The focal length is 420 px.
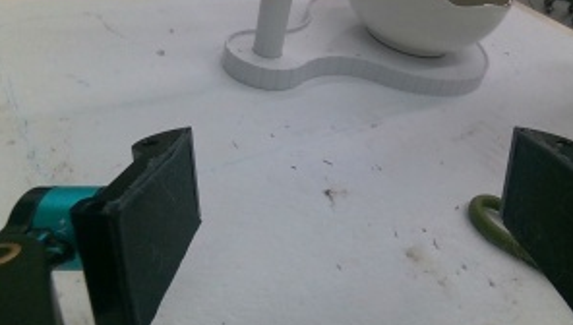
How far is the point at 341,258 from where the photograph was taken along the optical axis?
0.619 ft

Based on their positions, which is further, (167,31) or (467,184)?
(167,31)

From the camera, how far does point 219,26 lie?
0.335 meters

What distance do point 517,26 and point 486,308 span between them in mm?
459

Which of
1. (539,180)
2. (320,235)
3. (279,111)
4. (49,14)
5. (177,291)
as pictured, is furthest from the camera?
(49,14)

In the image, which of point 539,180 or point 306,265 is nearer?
point 539,180

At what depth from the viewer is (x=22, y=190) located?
184mm

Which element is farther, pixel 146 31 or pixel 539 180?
pixel 146 31

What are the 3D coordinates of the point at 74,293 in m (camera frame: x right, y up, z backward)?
(-0.072, -0.045, -0.150)

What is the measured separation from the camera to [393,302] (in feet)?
0.580

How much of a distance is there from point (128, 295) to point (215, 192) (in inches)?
5.18

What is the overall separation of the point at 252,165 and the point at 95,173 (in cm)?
7.4

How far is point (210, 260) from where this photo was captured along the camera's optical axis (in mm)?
176

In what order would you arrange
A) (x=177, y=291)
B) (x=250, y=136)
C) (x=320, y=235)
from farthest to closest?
(x=250, y=136)
(x=320, y=235)
(x=177, y=291)

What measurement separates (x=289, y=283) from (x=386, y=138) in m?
0.128

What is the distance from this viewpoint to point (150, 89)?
0.255 m

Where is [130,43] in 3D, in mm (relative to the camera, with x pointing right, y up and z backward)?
(-105, 81, -290)

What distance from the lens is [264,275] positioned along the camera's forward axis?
0.175 meters

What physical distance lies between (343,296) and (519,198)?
3.88 inches

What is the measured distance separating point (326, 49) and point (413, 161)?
0.374ft

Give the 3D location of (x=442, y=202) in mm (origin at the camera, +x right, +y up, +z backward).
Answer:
(87, -22, -230)

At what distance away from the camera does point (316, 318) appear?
165 mm

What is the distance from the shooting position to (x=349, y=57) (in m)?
0.310
